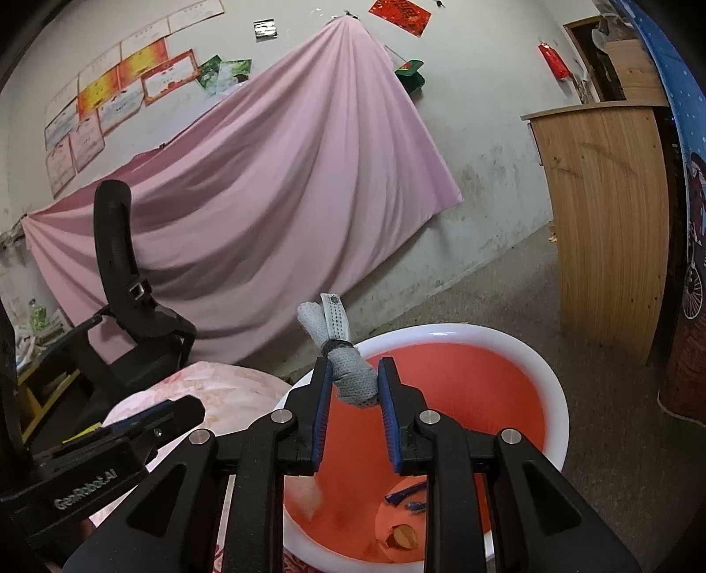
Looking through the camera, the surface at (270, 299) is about 41 in away.
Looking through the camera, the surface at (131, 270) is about 28 in away.
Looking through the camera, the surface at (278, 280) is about 41 in away.
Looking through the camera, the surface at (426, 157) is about 42 in away.
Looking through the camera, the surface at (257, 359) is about 45 in away.
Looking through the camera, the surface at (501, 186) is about 52 in away.
